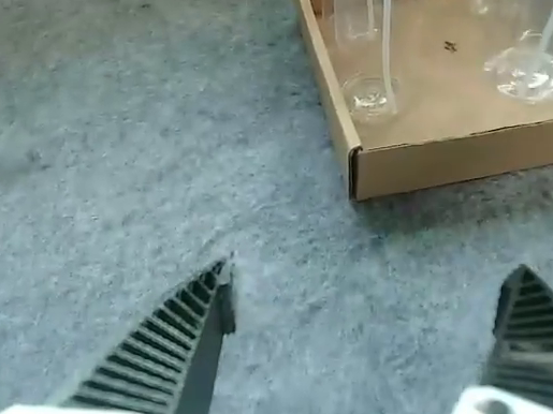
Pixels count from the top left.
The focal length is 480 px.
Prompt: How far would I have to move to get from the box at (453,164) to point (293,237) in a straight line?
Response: 80 millimetres

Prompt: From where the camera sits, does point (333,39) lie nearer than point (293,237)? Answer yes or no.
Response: no

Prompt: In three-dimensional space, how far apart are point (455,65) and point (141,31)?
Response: 207 millimetres

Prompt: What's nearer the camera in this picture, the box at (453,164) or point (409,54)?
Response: the box at (453,164)

